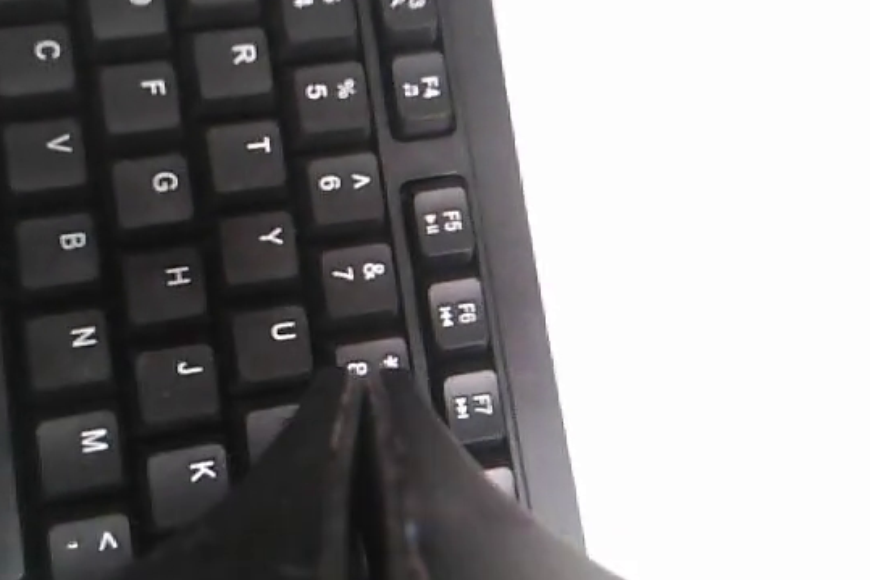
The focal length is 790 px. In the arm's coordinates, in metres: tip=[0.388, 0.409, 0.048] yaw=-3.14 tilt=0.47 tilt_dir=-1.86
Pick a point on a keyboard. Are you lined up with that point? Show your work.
Keyboard: pixel (176, 146)
Where the gripper would land: (329, 431)
Error right in the image ≈ -0.031 m
Error up in the image ≈ 0.056 m
Image right, in the arm's axes = (cos(yaw), sin(yaw)) = (cos(-3.14), sin(-3.14)) = (-1.000, -0.002)
Image up, in the arm's axes = (-sin(yaw), cos(yaw)) = (0.002, -1.000)
Move = error right × image right + error up × image up = -0.031 × (-1.000, -0.002) + 0.056 × (0.002, -1.000) = (0.031, -0.056) m
Goal = tip + move = (0.388, 0.409) + (0.031, -0.056) = (0.419, 0.353) m
Length of the move = √(0.031² + (-0.056)²) = 0.064 m
Lined up (within 0.02 m)? 0.064 ≥ 0.02, so no
